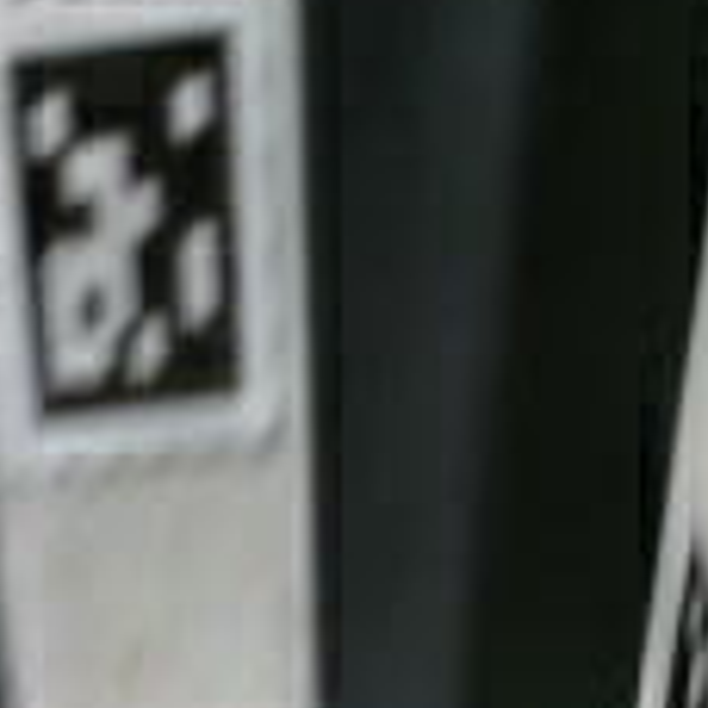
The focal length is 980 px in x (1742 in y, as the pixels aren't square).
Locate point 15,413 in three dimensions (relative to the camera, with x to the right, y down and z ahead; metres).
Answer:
(-0.031, 0.003, 0.088)

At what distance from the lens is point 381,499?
12.8cm

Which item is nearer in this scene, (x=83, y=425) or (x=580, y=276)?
(x=83, y=425)

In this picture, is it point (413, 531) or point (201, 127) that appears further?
point (413, 531)

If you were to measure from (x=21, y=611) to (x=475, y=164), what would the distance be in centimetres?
5.9

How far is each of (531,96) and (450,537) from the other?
34 mm

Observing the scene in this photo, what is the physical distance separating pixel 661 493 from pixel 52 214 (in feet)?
0.269

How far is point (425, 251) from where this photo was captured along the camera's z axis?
120 mm

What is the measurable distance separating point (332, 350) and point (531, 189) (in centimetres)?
2.6

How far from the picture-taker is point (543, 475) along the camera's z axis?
0.129 meters

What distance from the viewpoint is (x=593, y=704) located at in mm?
138

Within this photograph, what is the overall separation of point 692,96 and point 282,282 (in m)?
0.055

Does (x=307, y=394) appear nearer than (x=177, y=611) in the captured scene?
No

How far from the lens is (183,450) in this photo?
9.0 cm

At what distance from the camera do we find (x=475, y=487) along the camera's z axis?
0.422 feet

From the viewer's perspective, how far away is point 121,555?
0.092 m

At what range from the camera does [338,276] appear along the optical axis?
0.392ft

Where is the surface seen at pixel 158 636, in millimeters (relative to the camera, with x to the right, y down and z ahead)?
(-19, 16, 94)

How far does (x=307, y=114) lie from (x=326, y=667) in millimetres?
45

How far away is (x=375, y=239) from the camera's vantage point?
11.9cm

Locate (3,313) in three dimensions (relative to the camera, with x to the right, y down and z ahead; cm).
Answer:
(-3.1, -0.2, 8.6)
